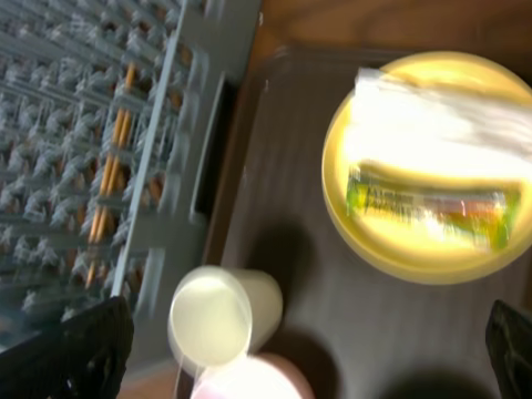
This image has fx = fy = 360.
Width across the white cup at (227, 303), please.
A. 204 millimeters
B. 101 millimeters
B.
